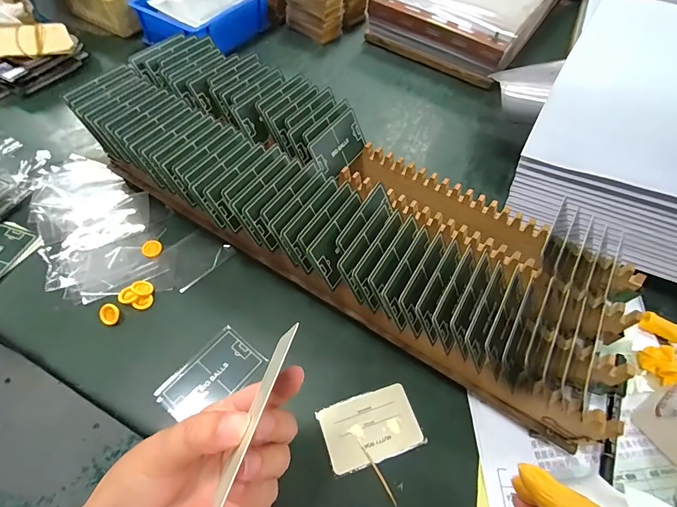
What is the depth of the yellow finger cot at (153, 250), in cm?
41.7
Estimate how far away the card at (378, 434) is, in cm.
33.5
